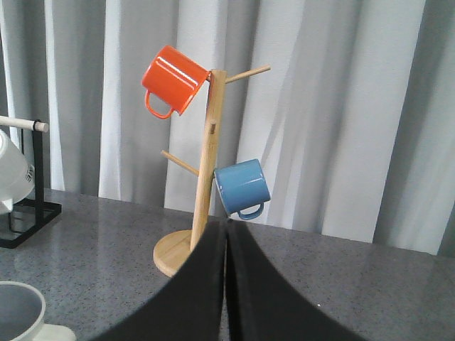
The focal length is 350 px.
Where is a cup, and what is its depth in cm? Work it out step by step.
Location: (240, 181)
Opposite edges: (221, 198), (266, 184)
Apparent size = sqrt((266 - 221)^2 + (198 - 184)^2) = 47 px
True size: about 6.7 cm
Depth = focal length * true size / apparent size = 350 * 6.7 / 47 = 49.9 cm
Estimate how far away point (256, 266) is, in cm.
8.4
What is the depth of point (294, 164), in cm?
66.2
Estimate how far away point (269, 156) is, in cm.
64.9
